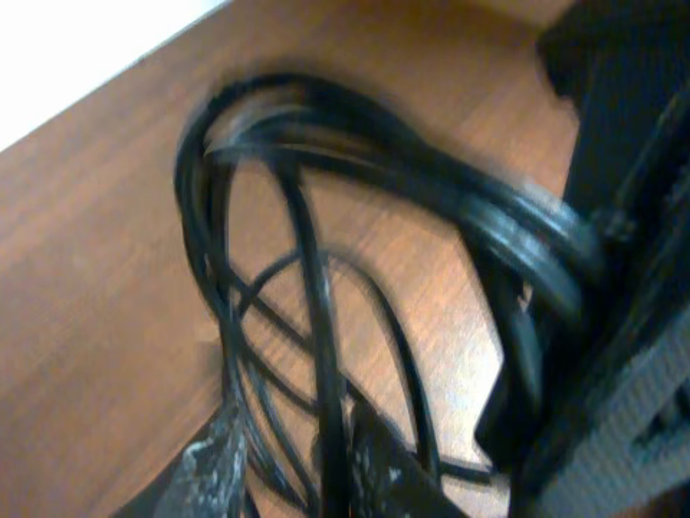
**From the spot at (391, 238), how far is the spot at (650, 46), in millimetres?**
417 mm.

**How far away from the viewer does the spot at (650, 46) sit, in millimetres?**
80 mm.

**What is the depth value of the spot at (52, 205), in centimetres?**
47.9 cm.

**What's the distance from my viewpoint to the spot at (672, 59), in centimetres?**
7.6 cm.

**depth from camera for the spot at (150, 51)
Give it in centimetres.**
63.6 cm.

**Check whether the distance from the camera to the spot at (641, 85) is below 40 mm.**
No.

